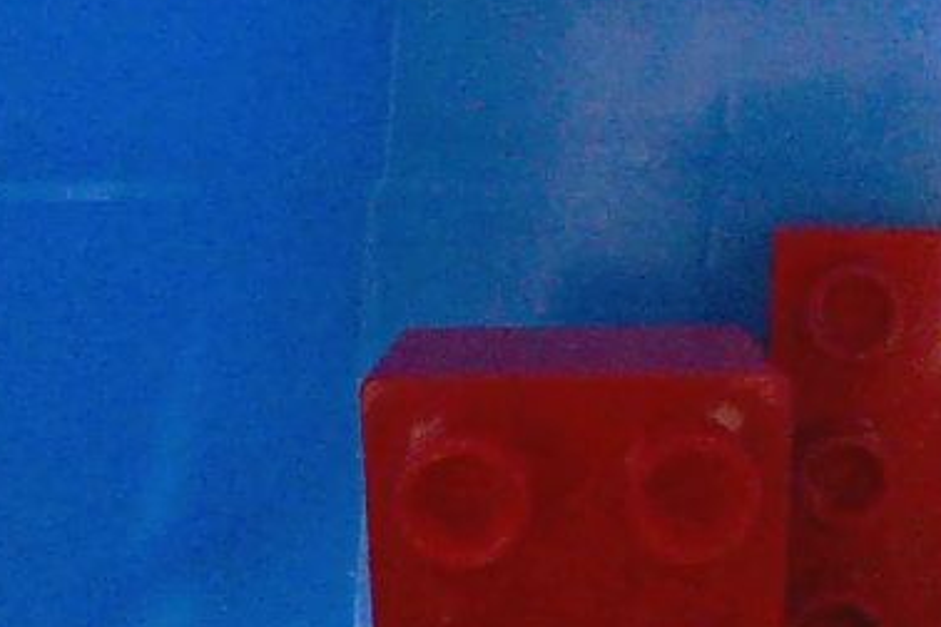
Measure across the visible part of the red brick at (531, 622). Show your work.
True size: about 3.0 cm
Endpoints: (374, 622), (782, 622)
Size in pixels = 782 - 374 = 408 px
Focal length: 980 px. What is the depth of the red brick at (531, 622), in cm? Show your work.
Distance from the camera = focal length * true size / size in pixels = 980 * 3.0 / 408 = 7.2 cm
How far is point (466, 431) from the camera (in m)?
0.068
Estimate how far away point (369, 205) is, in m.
0.122
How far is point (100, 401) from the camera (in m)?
0.079
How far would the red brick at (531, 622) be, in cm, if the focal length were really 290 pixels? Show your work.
Distance from the camera = focal length * true size / size in pixels = 290 * 3.0 / 408 = 2.1 cm
